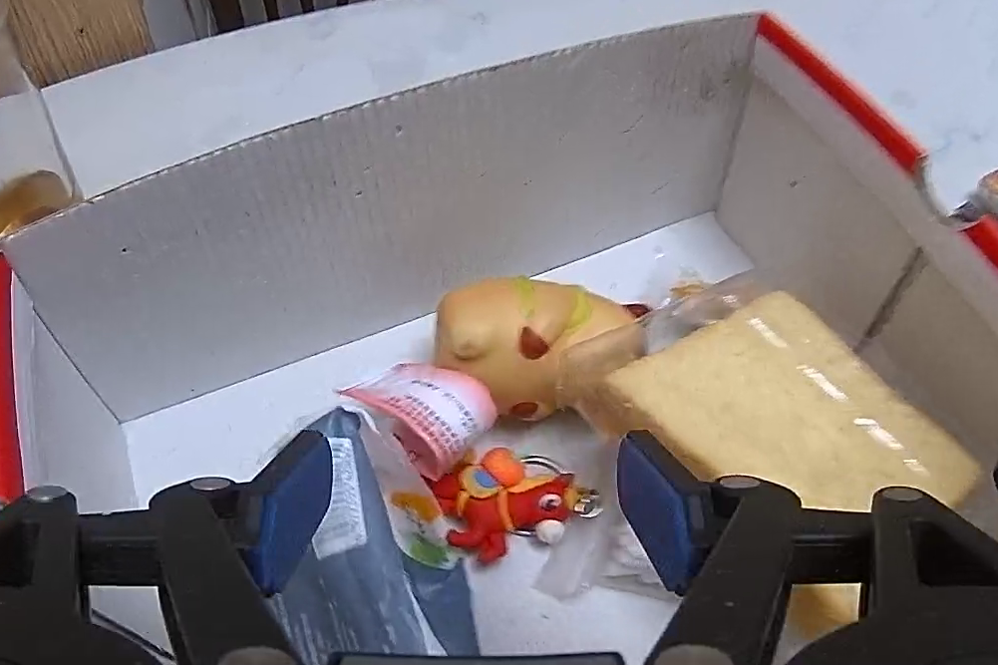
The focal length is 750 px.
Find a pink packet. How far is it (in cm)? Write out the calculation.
Position in the image: (434, 412)
Endpoints: (389, 370), (471, 447)
Size in the image = √((471 − 389)² + (447 − 370)²) = 112 px
Real size ≈ 3.7 cm
Distance from the camera = focal length × real size ÷ size in the image = 750 × 3.7 ÷ 112 = 24.8 cm
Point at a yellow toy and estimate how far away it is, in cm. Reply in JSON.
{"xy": [523, 322], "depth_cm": 24.0}
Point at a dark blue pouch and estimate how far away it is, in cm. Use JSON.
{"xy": [364, 561], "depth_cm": 17.7}
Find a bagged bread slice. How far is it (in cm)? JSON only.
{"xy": [773, 412], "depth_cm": 20.3}
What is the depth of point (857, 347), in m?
0.258
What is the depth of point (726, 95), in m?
0.277
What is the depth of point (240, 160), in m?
0.213
